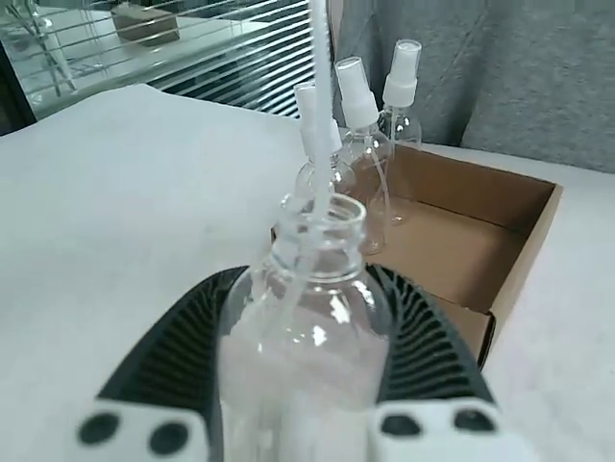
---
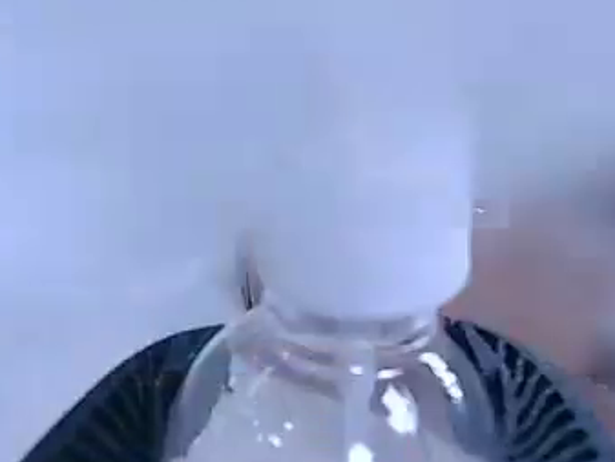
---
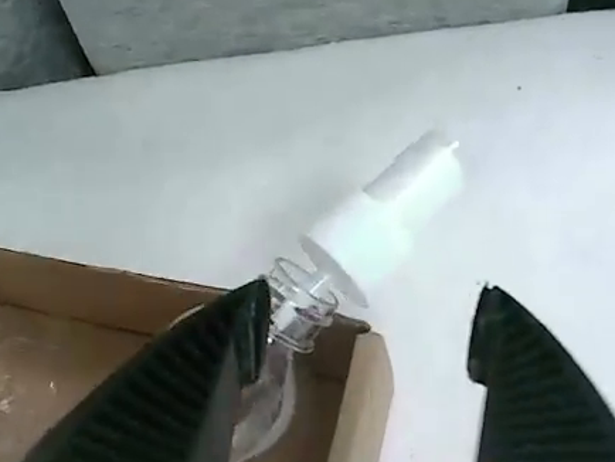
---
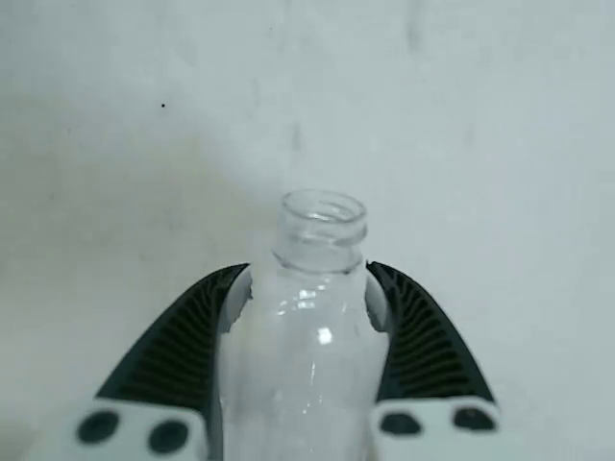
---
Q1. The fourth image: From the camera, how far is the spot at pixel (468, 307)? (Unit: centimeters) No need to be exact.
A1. 17 centimeters

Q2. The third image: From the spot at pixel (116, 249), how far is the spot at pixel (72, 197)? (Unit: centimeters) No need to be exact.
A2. 3 centimeters

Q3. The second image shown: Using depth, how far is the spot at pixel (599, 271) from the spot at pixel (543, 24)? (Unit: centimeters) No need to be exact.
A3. 21 centimeters

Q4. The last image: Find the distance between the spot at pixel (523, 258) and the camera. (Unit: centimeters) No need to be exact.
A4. 17 centimeters

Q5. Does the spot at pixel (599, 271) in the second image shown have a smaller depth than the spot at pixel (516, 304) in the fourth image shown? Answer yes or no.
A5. no

